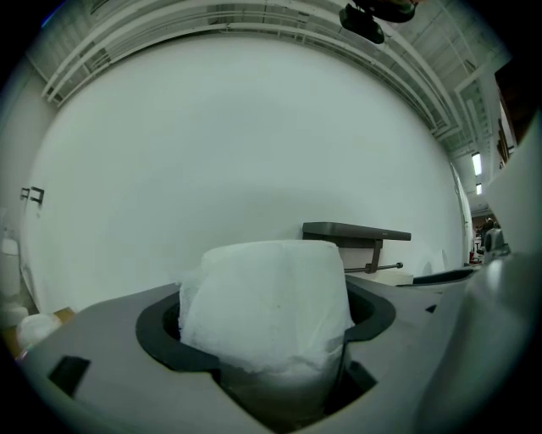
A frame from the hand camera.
Query: how far away is the point at (180, 269) from the camera in this shot
[mm] No need to be exact.
Result: 223 mm
Query: What's the distance to the point at (278, 122) from the camera position, in mm? No need to be exact.
Result: 309 mm
Query: What's the camera's distance to the point at (190, 195), in mm? No need to be exact.
Result: 247 mm
Query: Where along the depth axis is the point at (174, 257), counting from the camera, in mm? No need to be exact.
Result: 223 mm
